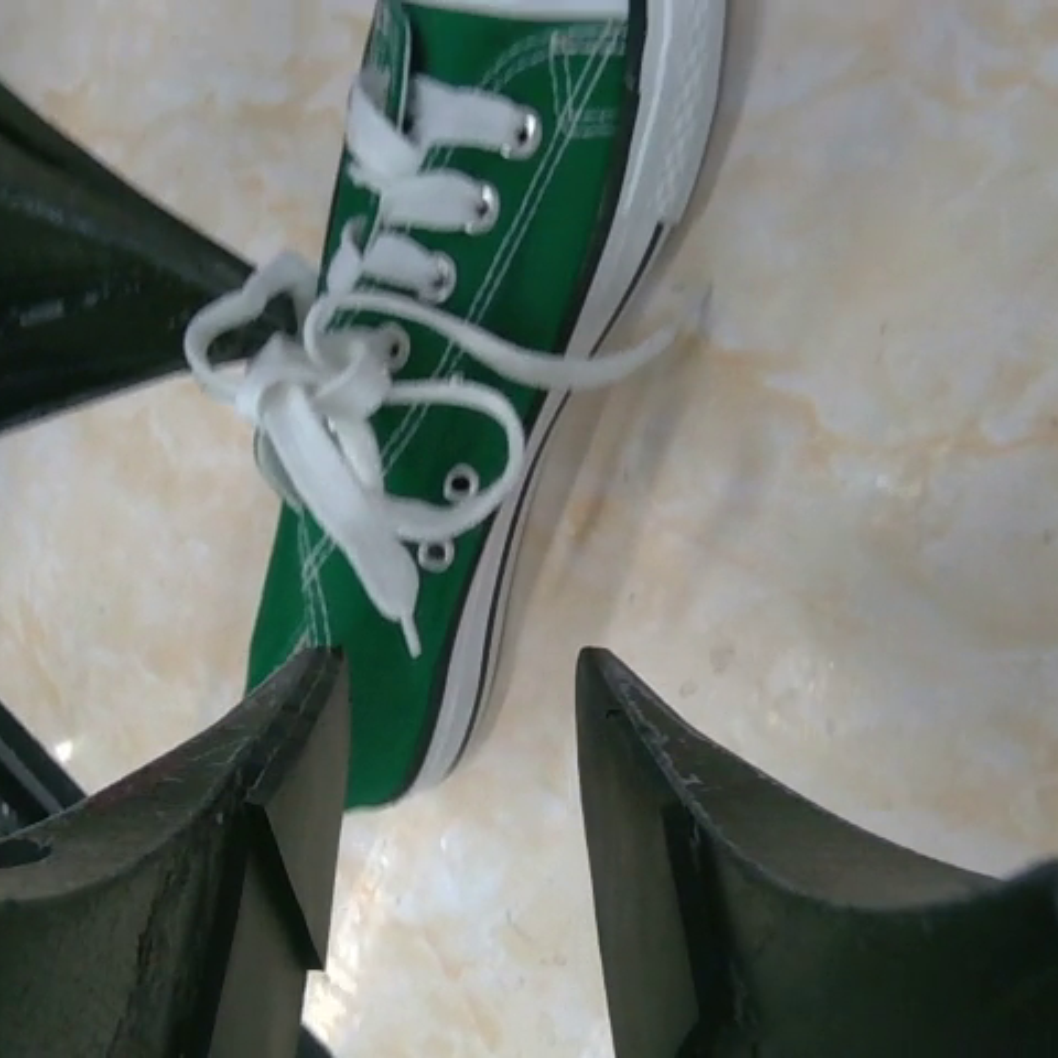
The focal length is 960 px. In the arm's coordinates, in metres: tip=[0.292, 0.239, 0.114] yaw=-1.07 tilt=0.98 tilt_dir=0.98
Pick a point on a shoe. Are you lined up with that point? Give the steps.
Shoe: pixel (530, 100)
Where the gripper would land if it went straight down: (698, 607)
Gap right in the picture ≈ -0.018 m
Gap up in the picture ≈ 0.108 m
Picture right, in the arm's axes = (cos(yaw), sin(yaw)) = (cos(-1.07), sin(-1.07)) = (0.480, -0.877)
Picture up, in the arm's axes = (-sin(yaw), cos(yaw)) = (0.877, 0.480)
Move = gap right × picture right + gap up × picture up = -0.018 × (0.480, -0.877) + 0.108 × (0.877, 0.480) = (0.086, 0.068) m
Target = tip + move = (0.292, 0.239) + (0.086, 0.068) = (0.378, 0.307) m
Distance to move = √(0.086² + 0.068²) = 0.110 m
Lined up (within 0.02 m)? 0.110 ≥ 0.02, so no
